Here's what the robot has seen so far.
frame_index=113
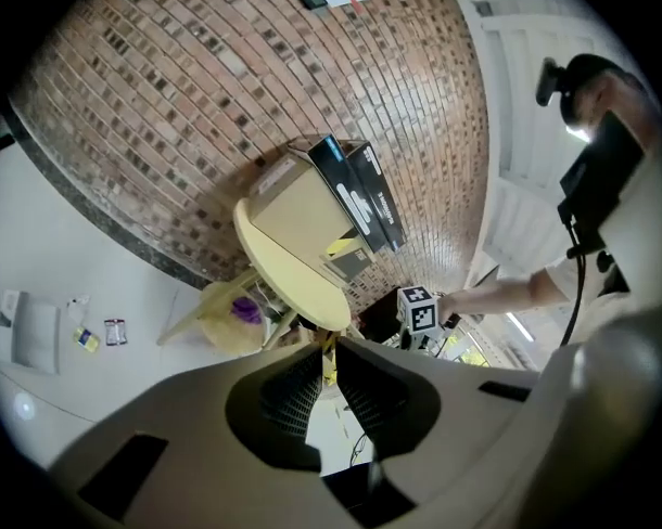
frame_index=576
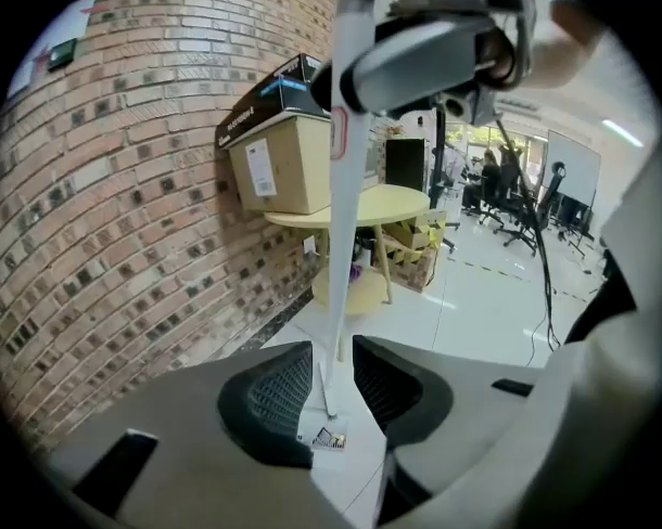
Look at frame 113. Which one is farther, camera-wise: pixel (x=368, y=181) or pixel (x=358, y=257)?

pixel (x=358, y=257)

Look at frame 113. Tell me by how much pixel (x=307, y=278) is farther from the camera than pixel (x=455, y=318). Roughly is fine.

8 inches

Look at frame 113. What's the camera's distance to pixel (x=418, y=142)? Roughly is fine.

29 inches

